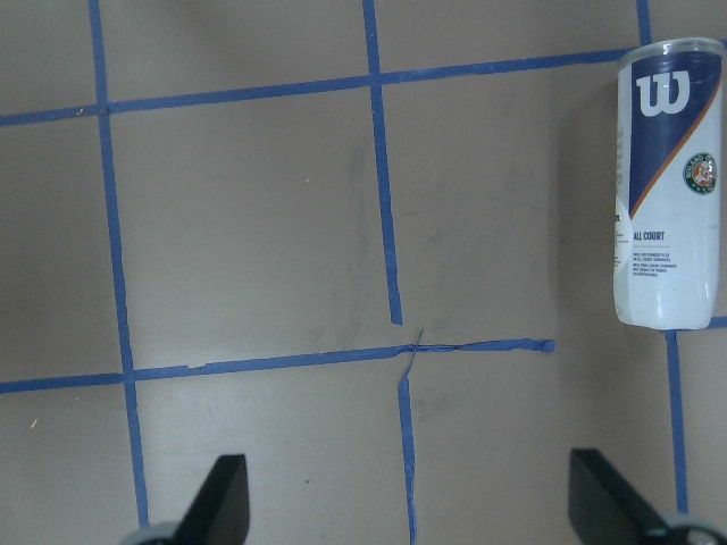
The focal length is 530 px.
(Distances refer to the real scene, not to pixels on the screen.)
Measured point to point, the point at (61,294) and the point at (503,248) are 396 mm apart.
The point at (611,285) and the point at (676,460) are 167 mm apart.
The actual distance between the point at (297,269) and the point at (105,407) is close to 214 mm.
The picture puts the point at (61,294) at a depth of 472 mm.
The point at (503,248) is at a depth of 463 mm.
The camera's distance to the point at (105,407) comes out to 474 mm.
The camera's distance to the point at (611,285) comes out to 464 mm.
